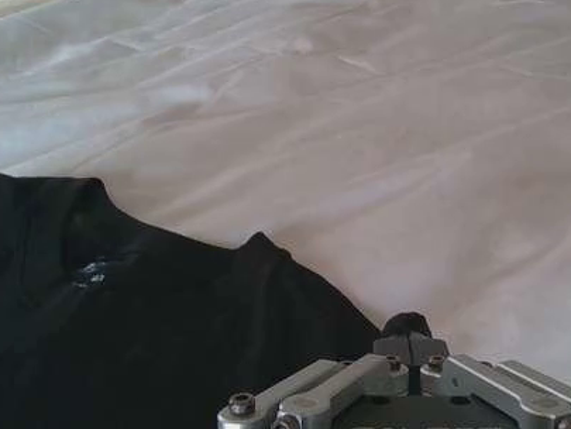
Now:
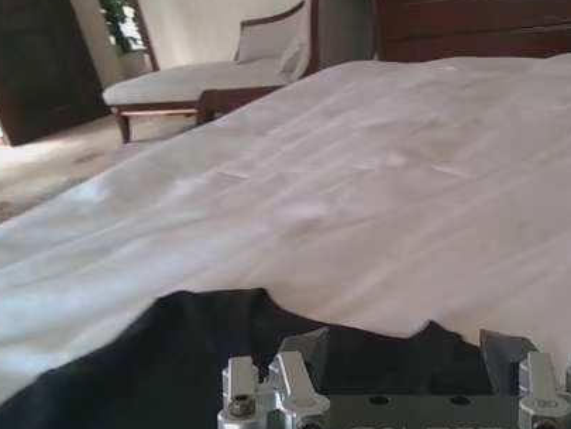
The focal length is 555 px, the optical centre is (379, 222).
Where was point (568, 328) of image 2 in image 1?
[413, 255]
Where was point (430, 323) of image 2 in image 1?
[256, 235]
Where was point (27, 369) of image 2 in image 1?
out of view
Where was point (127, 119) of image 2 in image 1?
out of view
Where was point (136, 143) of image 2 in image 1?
[81, 2]
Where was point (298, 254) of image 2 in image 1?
[156, 143]
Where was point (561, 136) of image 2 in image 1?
[490, 36]
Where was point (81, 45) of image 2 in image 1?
out of view
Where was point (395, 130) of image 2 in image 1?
[315, 11]
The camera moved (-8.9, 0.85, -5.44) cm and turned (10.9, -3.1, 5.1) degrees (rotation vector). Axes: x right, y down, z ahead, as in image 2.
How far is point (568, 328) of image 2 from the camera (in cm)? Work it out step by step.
In image 1: (413, 255)
Lens distortion: small
Without the rotation = (413, 255) rotated by (-10.9, 3.1, -5.1) degrees = (453, 359)
Shift in x = 453 − 568 = -115 px
Pixels from centre = 453 − 379 = 74 px
Depth = (focal length × move right − pixels from centre × move ahead) ÷ shift = (555 × (-8.9) − 74 × (-5.44)) ÷ (-115) = (-4939.5 − (-402.56)) ÷ (-115) = -4536.94 ÷ (-115) = 39.5 cm
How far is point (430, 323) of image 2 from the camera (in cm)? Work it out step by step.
In image 1: (256, 235)
Lens distortion: small
Without the rotation = (256, 235) rotated by (-10.9, 3.1, -5.1) degrees = (291, 351)
Shift in x = 291 − 430 = -139 px
Pixels from centre = 291 − 379 = -88 px
Depth = (focal length × move right − pixels from centre × move ahead) ÷ shift = (555 × (-8.9) − (-88) × (-5.44)) ÷ (-139) = (-4939.5 − 478.72) ÷ (-139) = -5418.22 ÷ (-139) = 39.0 cm
